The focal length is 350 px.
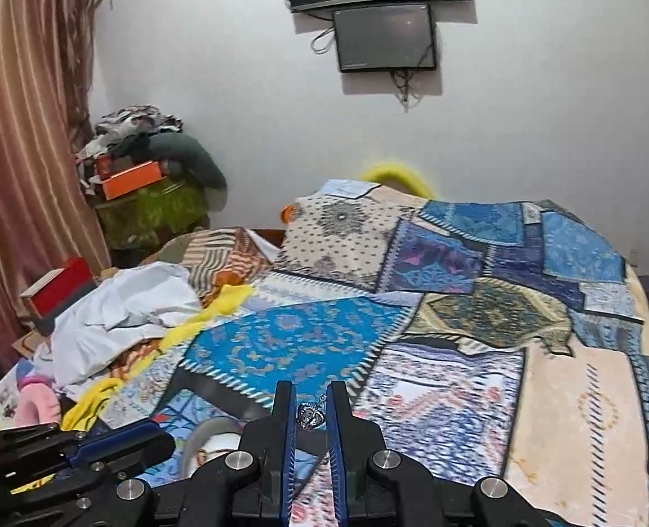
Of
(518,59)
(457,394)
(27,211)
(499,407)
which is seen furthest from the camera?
(27,211)

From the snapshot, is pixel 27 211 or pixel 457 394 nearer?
pixel 457 394

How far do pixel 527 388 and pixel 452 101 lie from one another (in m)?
1.316

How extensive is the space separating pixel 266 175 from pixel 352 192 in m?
1.030

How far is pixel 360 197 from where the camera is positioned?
78.8 centimetres

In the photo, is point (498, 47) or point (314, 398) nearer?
point (314, 398)

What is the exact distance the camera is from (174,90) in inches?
64.40

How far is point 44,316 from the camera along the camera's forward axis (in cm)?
90.7

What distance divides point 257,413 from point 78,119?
7.172 ft

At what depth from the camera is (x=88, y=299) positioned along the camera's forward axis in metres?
0.811

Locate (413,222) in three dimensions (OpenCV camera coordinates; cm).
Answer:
(19.4, -9.2, 74.2)

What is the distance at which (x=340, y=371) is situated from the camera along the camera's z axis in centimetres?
37.1

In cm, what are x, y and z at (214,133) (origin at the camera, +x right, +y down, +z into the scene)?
(-56.7, -70.4, 170.0)

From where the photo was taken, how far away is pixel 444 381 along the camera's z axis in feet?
1.116

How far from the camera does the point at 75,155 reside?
1.550 meters

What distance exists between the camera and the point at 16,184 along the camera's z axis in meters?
1.240

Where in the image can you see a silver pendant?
[310, 416]

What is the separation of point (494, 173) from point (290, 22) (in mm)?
1114
